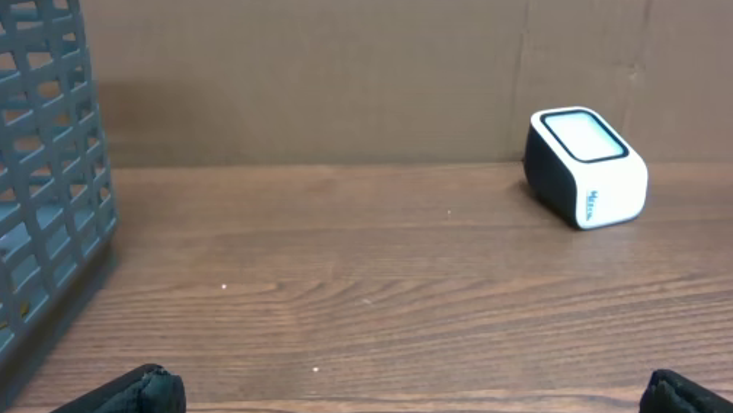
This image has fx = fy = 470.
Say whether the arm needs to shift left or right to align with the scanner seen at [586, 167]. right
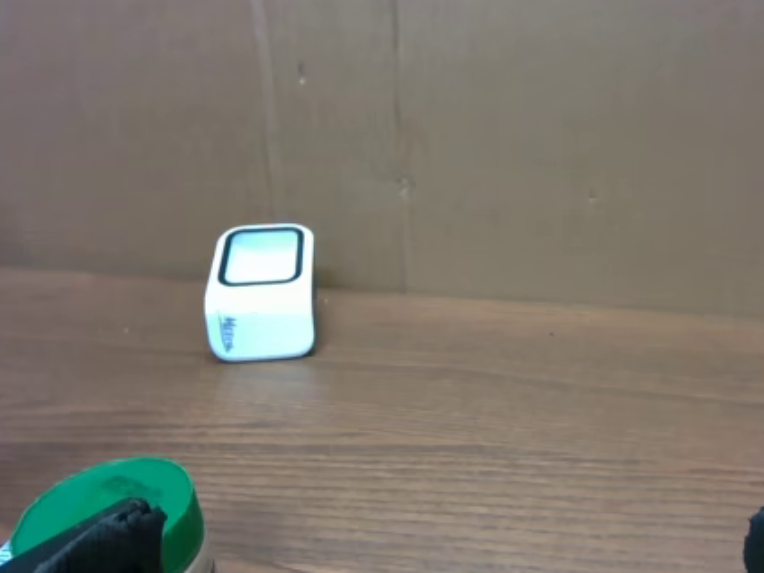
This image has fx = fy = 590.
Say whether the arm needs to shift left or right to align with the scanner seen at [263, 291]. left
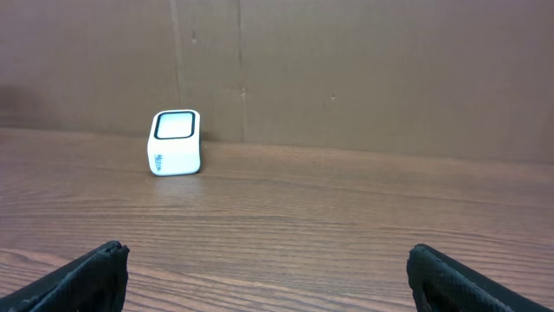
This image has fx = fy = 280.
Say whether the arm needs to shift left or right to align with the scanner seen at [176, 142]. left
